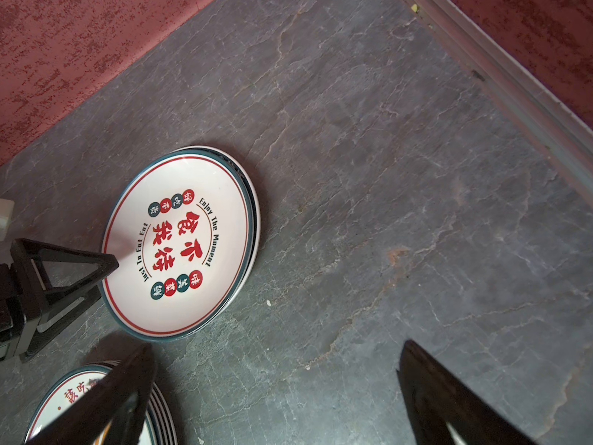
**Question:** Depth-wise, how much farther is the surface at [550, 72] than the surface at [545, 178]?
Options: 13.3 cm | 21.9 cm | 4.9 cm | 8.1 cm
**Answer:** 4.9 cm

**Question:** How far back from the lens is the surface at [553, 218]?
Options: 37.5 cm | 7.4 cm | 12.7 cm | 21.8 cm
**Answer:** 21.8 cm

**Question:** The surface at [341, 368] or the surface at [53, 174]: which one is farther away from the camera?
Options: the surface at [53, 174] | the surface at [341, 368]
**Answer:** the surface at [53, 174]

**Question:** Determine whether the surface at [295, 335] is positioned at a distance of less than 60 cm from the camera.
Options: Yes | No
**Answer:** Yes

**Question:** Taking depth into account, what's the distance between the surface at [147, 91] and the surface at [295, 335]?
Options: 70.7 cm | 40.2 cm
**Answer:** 40.2 cm

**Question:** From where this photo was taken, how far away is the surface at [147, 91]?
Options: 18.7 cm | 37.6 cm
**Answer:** 37.6 cm

